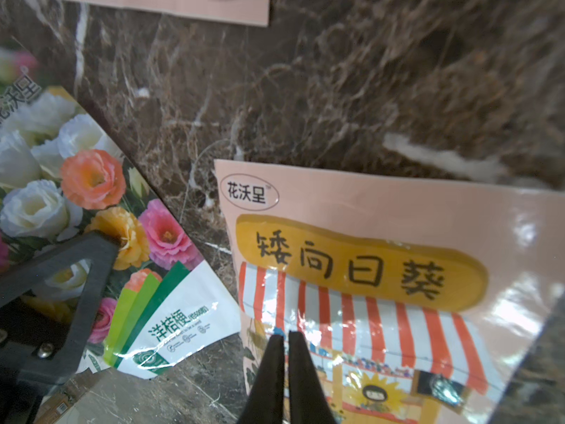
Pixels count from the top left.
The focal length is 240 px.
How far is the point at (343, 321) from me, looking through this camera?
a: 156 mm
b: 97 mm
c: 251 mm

b: 97 mm

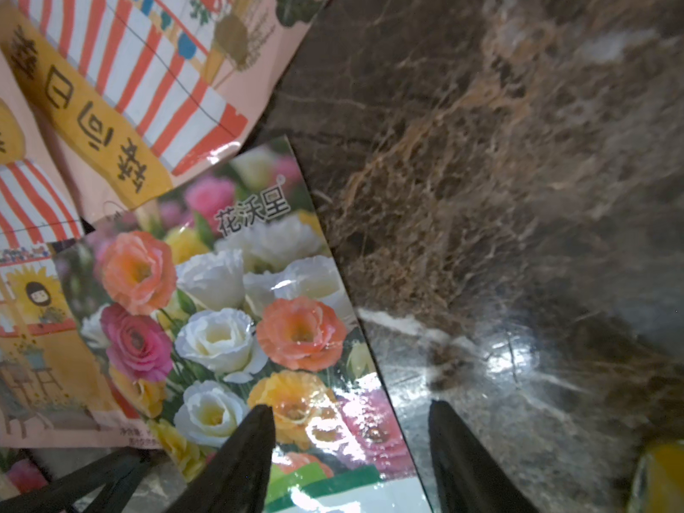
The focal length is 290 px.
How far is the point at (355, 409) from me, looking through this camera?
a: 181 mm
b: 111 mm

b: 111 mm

